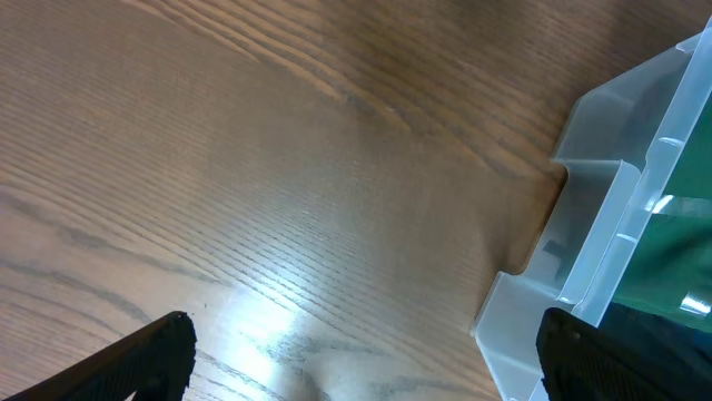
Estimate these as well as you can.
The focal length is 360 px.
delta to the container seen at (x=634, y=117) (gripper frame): 18.2 cm to the right, then 1.8 cm up, then 16.4 cm forward
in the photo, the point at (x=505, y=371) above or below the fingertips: below
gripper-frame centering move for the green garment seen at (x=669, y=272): 19.0 cm to the right, then 6.2 cm down
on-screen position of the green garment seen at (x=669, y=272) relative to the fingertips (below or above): above
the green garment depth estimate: 21.7 cm
